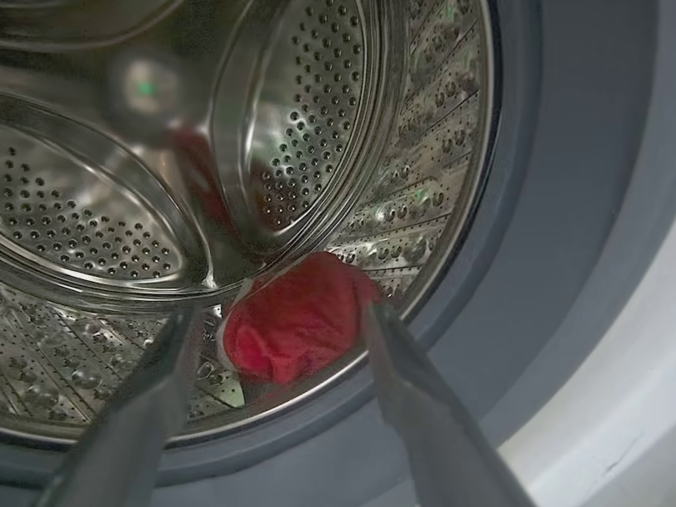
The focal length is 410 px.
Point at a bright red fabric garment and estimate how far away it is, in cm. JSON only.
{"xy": [302, 333], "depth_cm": 35.9}
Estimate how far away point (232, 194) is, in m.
0.500
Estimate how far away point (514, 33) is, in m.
0.146
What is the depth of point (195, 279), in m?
0.555
